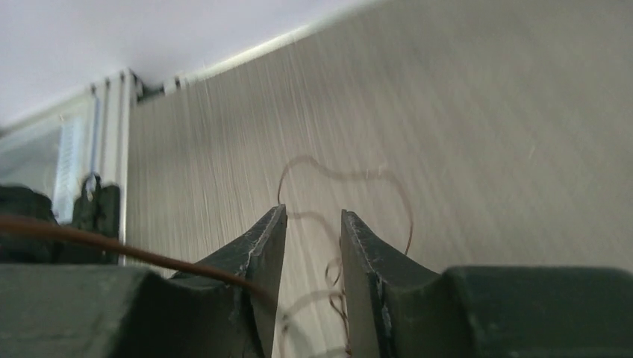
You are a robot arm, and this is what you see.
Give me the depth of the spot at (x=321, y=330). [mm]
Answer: 306 mm
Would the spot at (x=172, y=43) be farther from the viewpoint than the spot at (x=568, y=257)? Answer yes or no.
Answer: yes
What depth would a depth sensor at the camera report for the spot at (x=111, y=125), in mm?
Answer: 502 mm
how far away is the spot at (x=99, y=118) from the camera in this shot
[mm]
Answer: 515 mm
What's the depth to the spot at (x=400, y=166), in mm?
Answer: 346 mm
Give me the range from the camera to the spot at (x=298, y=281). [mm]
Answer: 330 mm
